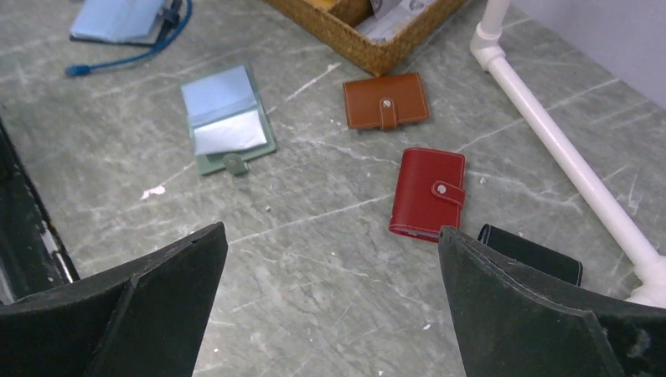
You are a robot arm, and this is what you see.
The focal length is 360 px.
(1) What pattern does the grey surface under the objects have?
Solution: Marble-like veins
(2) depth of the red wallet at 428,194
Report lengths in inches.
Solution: 16.4 in
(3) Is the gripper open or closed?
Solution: Open
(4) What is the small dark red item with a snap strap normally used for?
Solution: Holding cards or money
